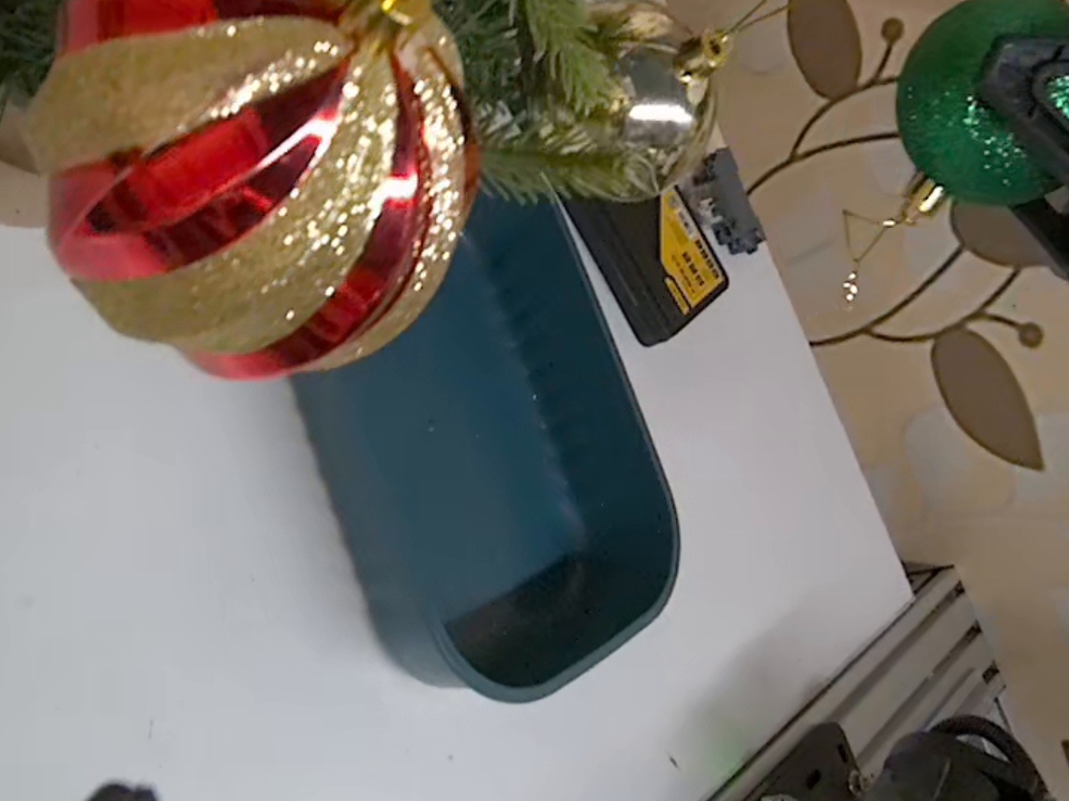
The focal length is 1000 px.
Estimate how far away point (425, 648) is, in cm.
41.6
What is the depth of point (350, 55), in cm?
14.9
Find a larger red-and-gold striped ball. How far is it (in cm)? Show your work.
Pixel: (250, 142)
Endpoints: (43, 86), (463, 223)
Apparent size = √((463 - 43)² + (223 - 86)²) = 442 px
Actual size ≈ 6.8 cm
Depth = focal length × actual size / apparent size = 1000 × 6.8 / 442 = 15.4 cm
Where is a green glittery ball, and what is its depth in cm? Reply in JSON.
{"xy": [965, 148], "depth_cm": 28.4}
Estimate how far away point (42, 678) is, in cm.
36.9
